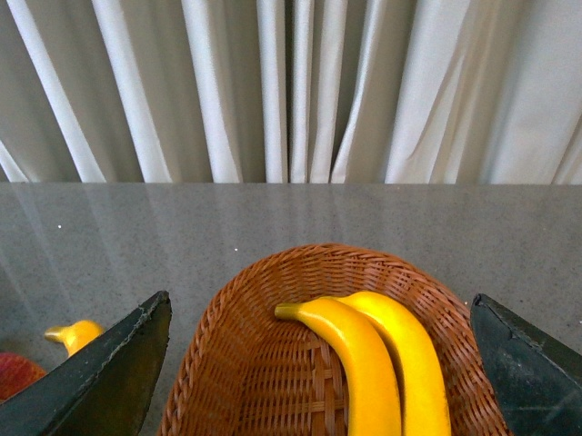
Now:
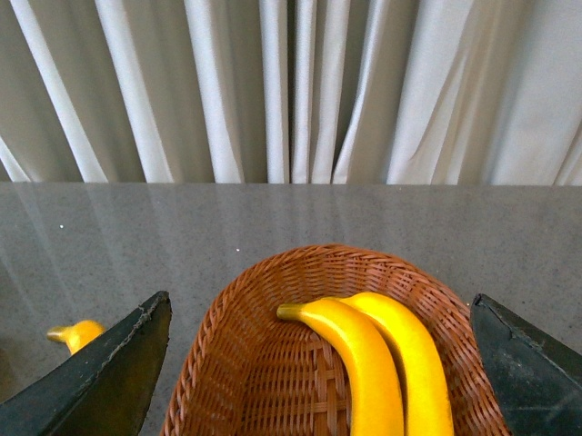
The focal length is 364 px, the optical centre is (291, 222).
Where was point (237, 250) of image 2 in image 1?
[235, 249]
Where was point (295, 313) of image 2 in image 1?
[292, 313]
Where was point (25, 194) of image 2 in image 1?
[23, 195]
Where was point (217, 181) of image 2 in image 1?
[216, 181]
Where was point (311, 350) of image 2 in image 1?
[309, 349]
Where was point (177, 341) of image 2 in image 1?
[175, 341]
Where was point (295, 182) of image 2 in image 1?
[293, 181]
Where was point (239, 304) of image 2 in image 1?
[237, 304]
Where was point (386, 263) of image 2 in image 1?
[383, 262]
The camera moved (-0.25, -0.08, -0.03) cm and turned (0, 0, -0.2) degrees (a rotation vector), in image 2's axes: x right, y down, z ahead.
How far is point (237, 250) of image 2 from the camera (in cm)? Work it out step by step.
Match in image 1: (235, 249)
Lens distortion: small
With the camera's turn undone = (235, 249) rotated by (0, 0, 0.2) degrees = (235, 249)
Shift in x = 235 - 237 = -2 px, too small to triangulate
Depth by eye ~ 50.2 cm
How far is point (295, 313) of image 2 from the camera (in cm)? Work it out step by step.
Match in image 1: (292, 313)
Lens distortion: small
With the camera's turn undone = (292, 313) rotated by (0, 0, 0.2) degrees = (292, 313)
Shift in x = 292 - 295 = -3 px, too small to triangulate
Depth by eye ~ 35.2 cm
